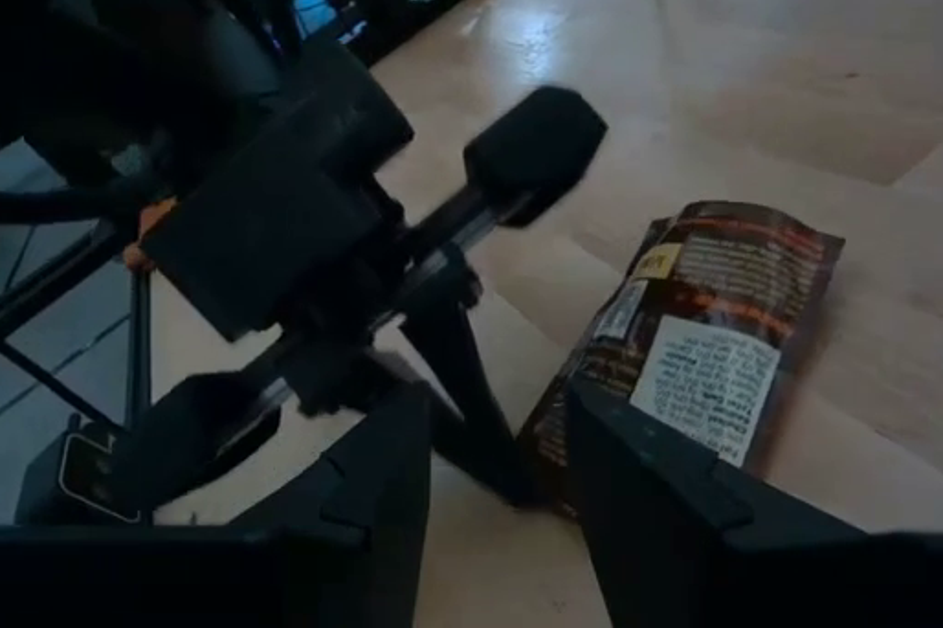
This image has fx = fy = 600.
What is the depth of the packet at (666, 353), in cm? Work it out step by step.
Actual size ≈ 7.1 cm
Edge pixels: (600, 311), (772, 420)
Apparent size = √((772 − 600)² + (420 − 311)²) = 204 px
Distance = focal length × actual size ÷ apparent size = 600 × 7.1 ÷ 204 = 20.9 cm
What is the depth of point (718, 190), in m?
0.26
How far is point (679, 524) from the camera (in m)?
0.06
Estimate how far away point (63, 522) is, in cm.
25.3
